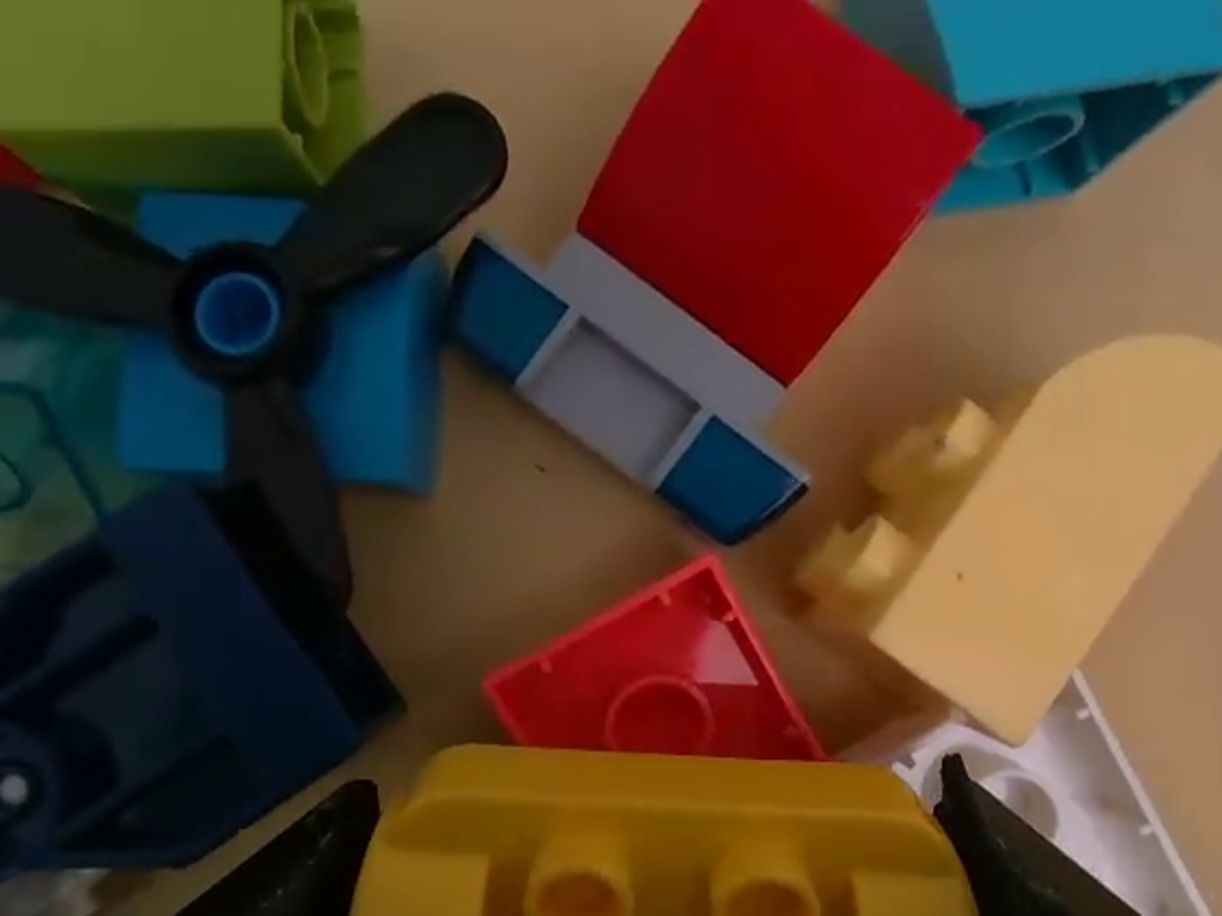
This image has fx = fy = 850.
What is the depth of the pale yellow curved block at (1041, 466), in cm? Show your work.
Real size ≈ 4.2 cm
Edge pixels: (903, 667), (1131, 336)
Apparent size = √((1131 - 903)² + (667 - 336)²) = 402 px
Depth = focal length · real size / apparent size = 850 · 4.2 / 402 = 8.9 cm
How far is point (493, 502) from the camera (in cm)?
11.6
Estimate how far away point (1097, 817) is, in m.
0.112
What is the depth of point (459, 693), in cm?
11.5
